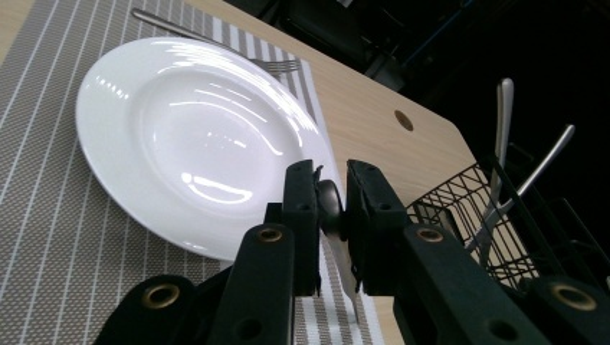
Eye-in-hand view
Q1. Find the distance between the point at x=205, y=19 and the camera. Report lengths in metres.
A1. 0.380 metres

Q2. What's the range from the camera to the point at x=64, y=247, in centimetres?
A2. 17.6 centimetres

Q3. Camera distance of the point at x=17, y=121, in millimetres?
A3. 197 millimetres

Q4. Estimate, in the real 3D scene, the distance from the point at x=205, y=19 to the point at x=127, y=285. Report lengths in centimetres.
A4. 32.2 centimetres

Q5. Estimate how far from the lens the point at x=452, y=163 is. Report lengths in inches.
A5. 23.8 inches

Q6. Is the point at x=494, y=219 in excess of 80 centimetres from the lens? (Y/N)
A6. N

